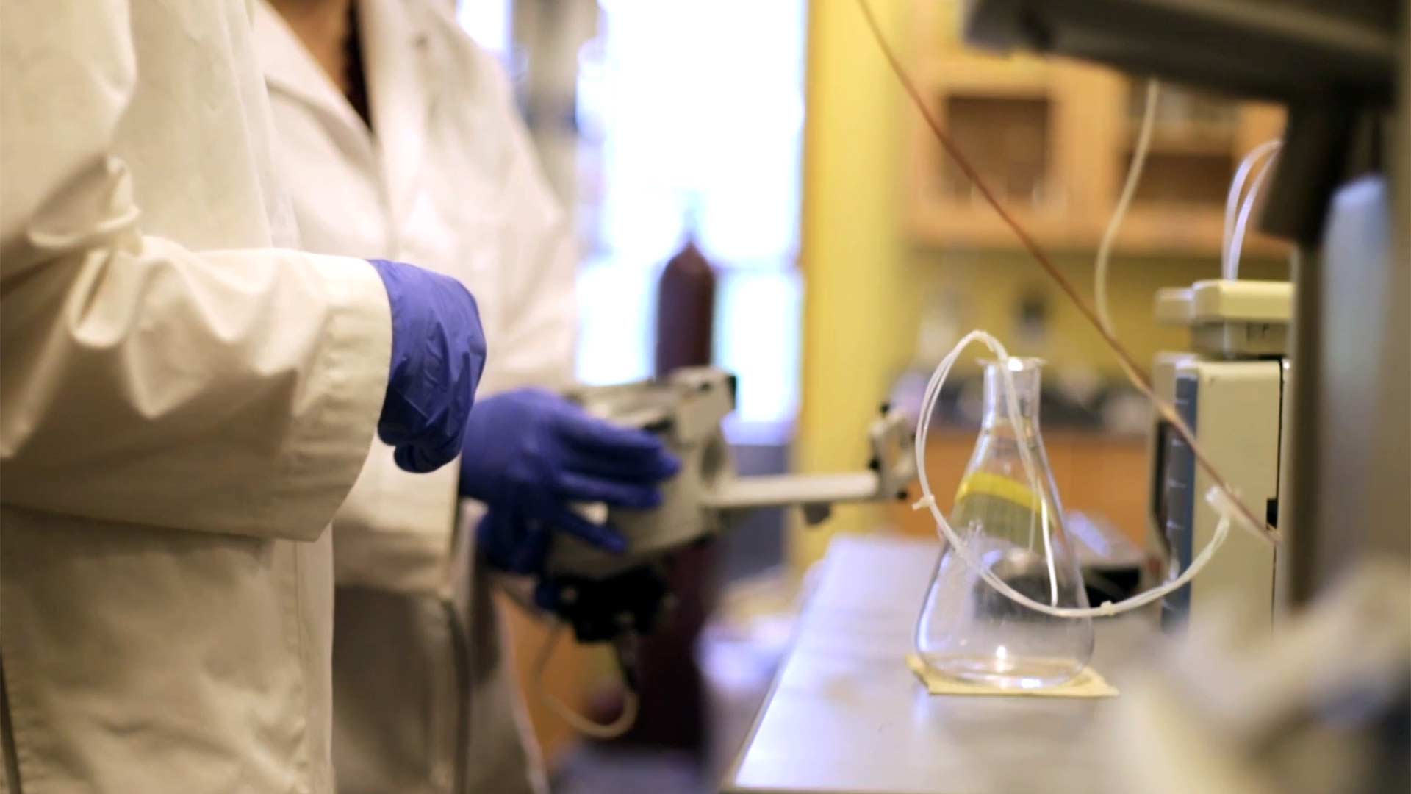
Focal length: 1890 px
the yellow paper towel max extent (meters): 0.12
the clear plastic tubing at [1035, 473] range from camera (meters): 1.10
